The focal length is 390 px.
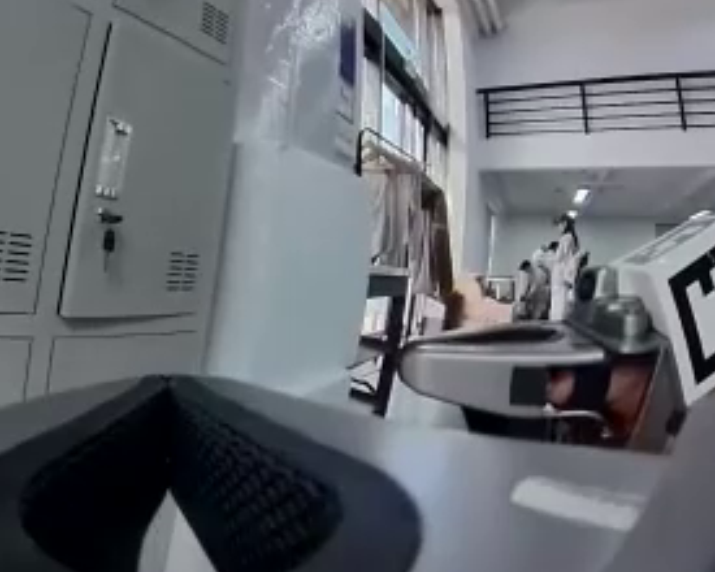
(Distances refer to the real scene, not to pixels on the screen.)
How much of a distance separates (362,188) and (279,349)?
486 millimetres

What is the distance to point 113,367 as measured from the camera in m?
0.50

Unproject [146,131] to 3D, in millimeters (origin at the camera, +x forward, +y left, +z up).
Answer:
(469, 286, 217)

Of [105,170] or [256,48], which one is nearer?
[105,170]

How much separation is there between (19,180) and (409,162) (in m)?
2.47

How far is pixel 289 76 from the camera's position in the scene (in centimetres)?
87.2

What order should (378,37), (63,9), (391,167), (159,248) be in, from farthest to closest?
(378,37), (391,167), (159,248), (63,9)

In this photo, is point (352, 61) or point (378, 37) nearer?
point (352, 61)

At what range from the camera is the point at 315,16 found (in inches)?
37.84

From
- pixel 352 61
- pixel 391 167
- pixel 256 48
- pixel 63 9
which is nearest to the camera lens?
pixel 63 9

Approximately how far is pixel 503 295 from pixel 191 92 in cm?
616.2

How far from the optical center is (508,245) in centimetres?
734.5

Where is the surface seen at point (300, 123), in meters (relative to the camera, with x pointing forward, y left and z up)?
(0.935, 0.122, 0.401)

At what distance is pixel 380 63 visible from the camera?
10.929ft

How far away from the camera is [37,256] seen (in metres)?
0.36

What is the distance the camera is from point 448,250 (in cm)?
306.4

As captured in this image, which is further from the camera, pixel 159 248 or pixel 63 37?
pixel 159 248

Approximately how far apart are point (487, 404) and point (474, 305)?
5340 mm

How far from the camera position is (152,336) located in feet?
1.83

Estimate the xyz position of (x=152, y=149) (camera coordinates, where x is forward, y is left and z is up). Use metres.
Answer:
(0.484, 0.283, 0.193)

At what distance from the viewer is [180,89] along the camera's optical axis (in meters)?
0.51

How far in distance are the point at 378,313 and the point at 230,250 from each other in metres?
2.30

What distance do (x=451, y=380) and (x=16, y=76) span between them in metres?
0.50
